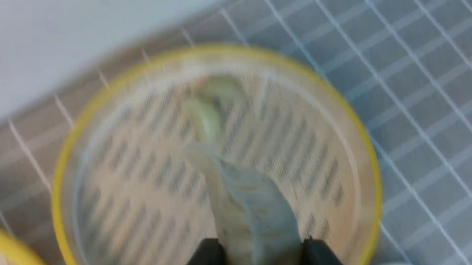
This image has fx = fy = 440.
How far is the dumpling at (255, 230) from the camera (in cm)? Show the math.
Actual size ≈ 2.1 cm
Opposite edges: (218, 239), (296, 221)
Size in pixels = sqrt((296 - 218)^2 + (239 - 221)^2) = 80 px
Distance from the camera = focal length * actual size / size in pixels = 440 * 2.1 / 80 = 11.6 cm
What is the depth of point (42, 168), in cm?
39.7
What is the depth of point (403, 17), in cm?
46.9
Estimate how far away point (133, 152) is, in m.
0.379
